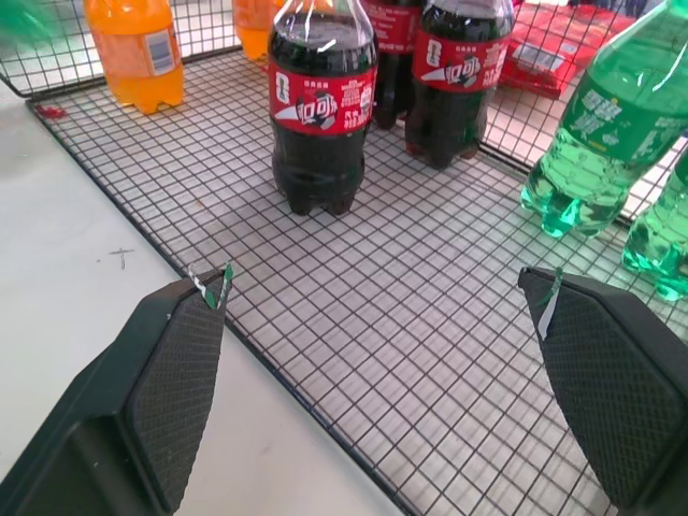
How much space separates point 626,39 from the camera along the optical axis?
0.723 feet

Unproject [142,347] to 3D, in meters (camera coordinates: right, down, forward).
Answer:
(-0.030, 0.014, 0.065)

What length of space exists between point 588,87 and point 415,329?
0.546 ft

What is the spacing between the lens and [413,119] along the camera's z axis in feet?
1.03

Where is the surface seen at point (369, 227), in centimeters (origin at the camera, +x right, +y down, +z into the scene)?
(2.1, -2.1, 29.5)

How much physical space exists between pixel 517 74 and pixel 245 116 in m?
0.28

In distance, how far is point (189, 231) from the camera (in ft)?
0.91

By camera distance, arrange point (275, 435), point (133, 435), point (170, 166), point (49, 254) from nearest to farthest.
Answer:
1. point (133, 435)
2. point (275, 435)
3. point (49, 254)
4. point (170, 166)

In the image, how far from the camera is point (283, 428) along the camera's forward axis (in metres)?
0.19

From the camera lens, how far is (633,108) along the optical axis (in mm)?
221

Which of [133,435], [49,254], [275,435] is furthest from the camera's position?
[49,254]

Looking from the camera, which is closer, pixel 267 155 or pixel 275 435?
pixel 275 435

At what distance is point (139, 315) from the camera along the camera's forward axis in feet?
0.24

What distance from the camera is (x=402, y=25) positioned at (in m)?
0.30

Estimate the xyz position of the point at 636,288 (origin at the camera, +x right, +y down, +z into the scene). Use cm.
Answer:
(19.3, 2.0, 27.1)

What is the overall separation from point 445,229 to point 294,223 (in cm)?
10.7

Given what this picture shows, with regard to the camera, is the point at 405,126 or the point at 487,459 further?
the point at 405,126

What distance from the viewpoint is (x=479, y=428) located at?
0.663 feet

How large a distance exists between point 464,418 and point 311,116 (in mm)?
178

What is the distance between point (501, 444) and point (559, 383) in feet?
0.43

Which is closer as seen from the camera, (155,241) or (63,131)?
(155,241)

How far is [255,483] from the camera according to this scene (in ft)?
0.58

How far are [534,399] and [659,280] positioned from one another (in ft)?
0.41
